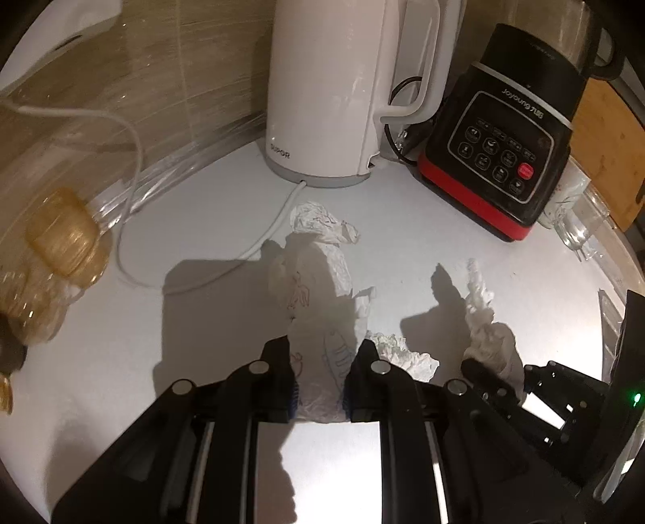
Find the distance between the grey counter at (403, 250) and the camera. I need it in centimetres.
23.7
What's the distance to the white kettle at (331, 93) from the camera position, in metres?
0.192
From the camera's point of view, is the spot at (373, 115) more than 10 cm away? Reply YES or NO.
YES
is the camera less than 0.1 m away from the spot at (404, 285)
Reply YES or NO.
NO
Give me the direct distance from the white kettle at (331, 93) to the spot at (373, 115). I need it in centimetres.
4.9
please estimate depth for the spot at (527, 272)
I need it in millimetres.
239
